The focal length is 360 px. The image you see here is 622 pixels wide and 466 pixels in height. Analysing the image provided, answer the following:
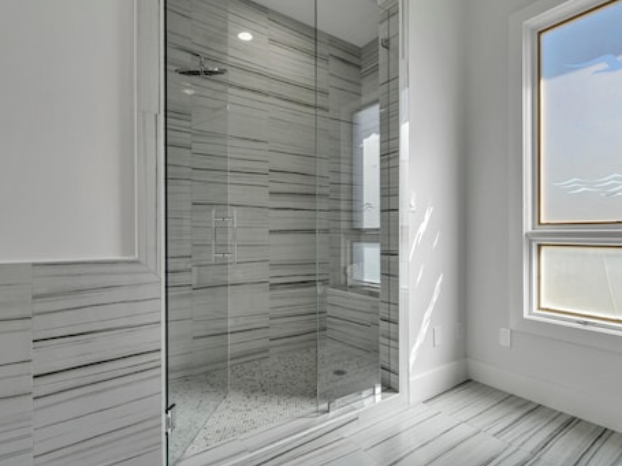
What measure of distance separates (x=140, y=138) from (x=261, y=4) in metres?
2.08

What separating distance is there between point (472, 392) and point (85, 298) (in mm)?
2116

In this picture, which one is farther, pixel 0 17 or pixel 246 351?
pixel 246 351

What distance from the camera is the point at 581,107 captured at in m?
1.84

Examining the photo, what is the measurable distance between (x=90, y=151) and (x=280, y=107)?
1.88 metres

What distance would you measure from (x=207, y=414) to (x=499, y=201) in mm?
2047

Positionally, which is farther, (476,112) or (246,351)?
(246,351)

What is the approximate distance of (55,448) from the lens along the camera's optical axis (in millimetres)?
1170

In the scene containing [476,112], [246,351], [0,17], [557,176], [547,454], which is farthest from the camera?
[246,351]

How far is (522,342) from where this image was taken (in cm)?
203

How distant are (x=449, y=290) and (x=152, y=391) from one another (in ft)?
5.76

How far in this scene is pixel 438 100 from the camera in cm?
222

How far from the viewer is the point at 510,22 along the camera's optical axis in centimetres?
209

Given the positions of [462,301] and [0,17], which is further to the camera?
[462,301]

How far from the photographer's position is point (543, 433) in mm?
1679

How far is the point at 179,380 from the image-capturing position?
1634 millimetres

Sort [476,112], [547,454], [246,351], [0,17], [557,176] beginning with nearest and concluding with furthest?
1. [0,17]
2. [547,454]
3. [557,176]
4. [476,112]
5. [246,351]

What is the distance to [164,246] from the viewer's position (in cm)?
135

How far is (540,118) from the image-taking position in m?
2.02

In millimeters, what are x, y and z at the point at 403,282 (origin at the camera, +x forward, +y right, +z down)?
(2049, 551, 288)

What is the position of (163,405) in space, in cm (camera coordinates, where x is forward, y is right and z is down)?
(133, -52, 61)

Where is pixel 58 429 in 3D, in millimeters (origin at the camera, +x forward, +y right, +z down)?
(1174, -761, 601)

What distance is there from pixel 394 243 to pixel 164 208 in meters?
1.24
